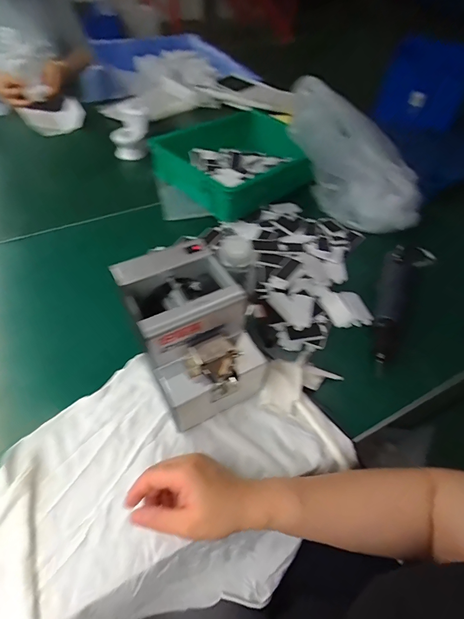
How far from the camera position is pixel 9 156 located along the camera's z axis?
3.971 feet

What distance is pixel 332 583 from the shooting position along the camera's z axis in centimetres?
47.9

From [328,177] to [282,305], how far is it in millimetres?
320

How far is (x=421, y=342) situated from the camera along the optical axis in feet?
2.828

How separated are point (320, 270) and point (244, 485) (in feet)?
1.308

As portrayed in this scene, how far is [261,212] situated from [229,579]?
62.7cm

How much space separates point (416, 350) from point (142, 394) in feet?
2.385

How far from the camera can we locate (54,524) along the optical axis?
36.5 centimetres

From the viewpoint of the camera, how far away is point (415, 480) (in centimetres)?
37.9

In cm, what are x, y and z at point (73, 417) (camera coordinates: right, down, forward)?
(-20.5, 13.9, 44.2)

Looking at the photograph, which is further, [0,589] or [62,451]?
[62,451]

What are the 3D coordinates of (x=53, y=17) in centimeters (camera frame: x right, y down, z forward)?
(-55.1, -90.2, 106.0)

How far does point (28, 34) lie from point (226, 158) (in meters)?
0.806

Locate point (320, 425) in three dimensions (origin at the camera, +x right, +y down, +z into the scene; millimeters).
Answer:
(114, 150, 442)

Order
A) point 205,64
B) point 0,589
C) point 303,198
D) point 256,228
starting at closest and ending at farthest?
point 0,589
point 256,228
point 303,198
point 205,64

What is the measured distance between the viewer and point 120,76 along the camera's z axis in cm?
157.0

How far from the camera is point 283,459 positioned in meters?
0.421

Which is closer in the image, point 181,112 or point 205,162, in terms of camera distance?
point 205,162

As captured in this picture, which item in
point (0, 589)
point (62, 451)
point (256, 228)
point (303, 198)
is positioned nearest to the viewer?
point (0, 589)

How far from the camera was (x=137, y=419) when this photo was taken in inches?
17.50

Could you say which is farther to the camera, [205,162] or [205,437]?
[205,162]

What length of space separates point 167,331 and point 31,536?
0.838ft

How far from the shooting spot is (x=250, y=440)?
17.05 inches
